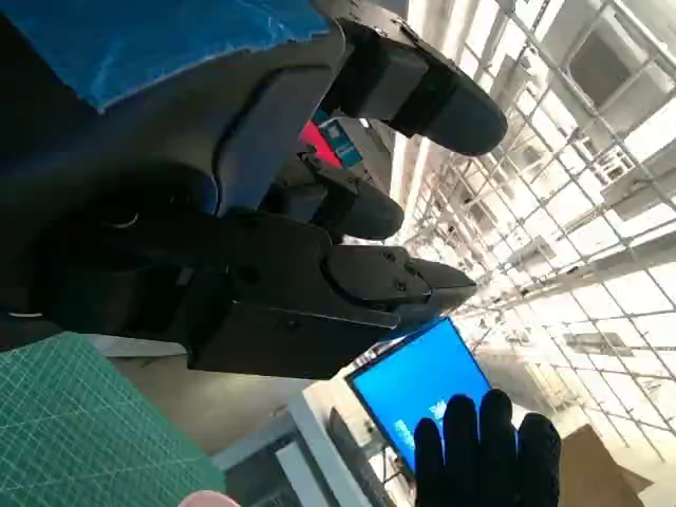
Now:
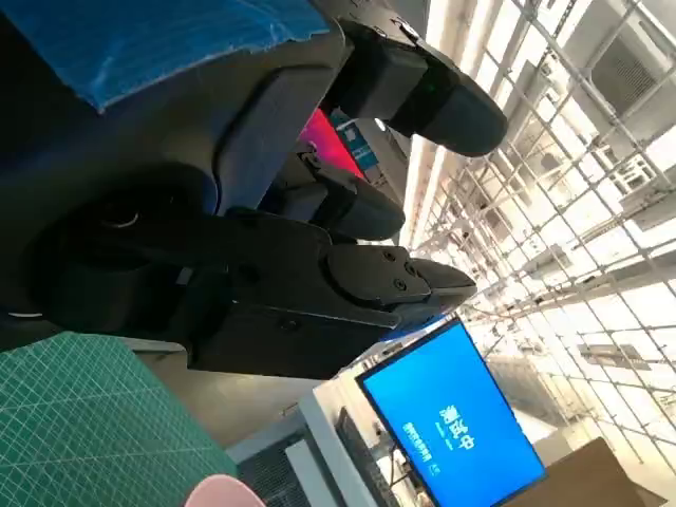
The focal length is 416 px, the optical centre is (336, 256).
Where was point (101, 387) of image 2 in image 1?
[78, 402]
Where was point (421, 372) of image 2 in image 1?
[411, 369]
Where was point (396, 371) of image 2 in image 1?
[386, 368]
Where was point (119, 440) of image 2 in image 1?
[99, 458]
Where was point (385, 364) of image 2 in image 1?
[375, 362]
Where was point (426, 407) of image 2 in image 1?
[416, 403]
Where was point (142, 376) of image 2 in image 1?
[121, 387]
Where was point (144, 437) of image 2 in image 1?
[125, 452]
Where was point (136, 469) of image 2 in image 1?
[118, 487]
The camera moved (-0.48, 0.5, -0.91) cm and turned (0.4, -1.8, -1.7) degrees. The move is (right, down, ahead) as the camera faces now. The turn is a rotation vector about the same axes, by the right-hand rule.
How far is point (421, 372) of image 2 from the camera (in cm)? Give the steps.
In image 1: (411, 369)
Lens distortion: small
With the camera's turn undone = (411, 369) rotated by (-0.4, 1.8, 1.7) degrees = (421, 375)
Shift in y = 375 - 372 = 3 px, too small to triangulate
Depth ≈ 109.9 cm
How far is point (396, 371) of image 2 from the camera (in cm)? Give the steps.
In image 1: (386, 368)
Lens distortion: small
With the camera's turn undone = (386, 368) rotated by (-0.4, 1.8, 1.7) degrees = (396, 373)
Shift in y = 373 - 371 = 2 px, too small to triangulate
Depth ≈ 109.3 cm
